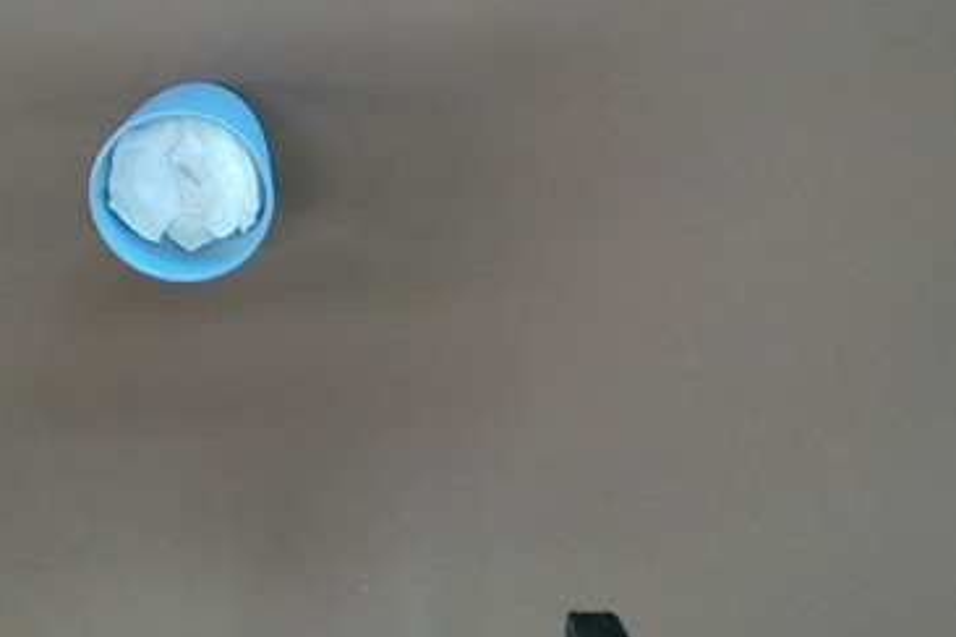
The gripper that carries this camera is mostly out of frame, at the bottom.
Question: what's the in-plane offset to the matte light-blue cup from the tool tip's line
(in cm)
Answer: 6.9 left, 3.3 up

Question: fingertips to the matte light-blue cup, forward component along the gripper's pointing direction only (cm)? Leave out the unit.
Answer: 30.0

